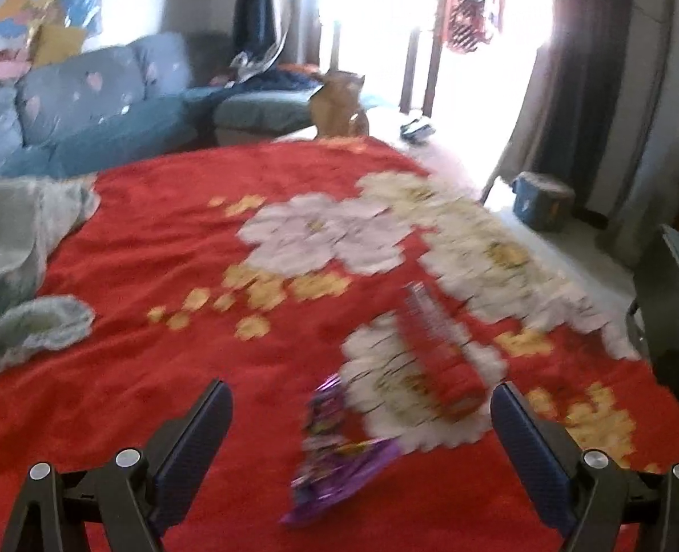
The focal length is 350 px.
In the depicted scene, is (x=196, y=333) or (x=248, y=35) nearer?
(x=196, y=333)

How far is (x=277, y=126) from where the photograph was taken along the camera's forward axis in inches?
63.57

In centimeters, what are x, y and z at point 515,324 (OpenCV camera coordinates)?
(13.5, 3.6, 24.5)

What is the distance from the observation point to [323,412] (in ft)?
0.544

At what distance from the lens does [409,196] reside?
0.410 m

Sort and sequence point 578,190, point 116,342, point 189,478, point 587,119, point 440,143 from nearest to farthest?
point 189,478 < point 116,342 < point 440,143 < point 587,119 < point 578,190

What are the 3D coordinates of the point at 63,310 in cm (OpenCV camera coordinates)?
(-22.9, 2.4, 22.2)

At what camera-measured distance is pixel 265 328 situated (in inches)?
9.13

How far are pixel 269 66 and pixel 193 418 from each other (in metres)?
2.612

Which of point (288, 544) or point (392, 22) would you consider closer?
point (288, 544)

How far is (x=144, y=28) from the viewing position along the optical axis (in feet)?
6.532

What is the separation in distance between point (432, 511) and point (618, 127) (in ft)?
7.043

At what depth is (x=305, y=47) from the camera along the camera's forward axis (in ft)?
7.556

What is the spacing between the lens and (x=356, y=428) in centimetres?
17.7

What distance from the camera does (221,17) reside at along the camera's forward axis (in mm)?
2340

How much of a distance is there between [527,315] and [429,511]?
0.179 meters

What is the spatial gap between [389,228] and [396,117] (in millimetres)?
1338
